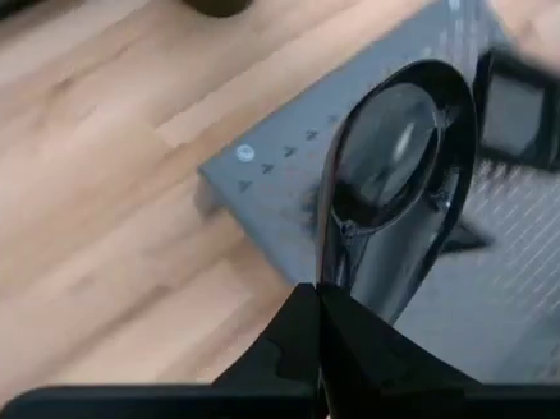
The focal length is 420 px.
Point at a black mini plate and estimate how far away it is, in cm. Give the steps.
Location: (524, 95)
Edge pixels: (514, 164), (533, 63)
Size in pixels = √((533 - 514)² + (164 - 63)²) = 103 px
Physical size ≈ 6.2 cm
Distance from the camera = focal length · physical size / size in pixels = 420 · 6.2 / 103 = 25.3 cm
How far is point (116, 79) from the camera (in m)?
0.34
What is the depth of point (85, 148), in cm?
32.7
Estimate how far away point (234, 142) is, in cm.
21.6
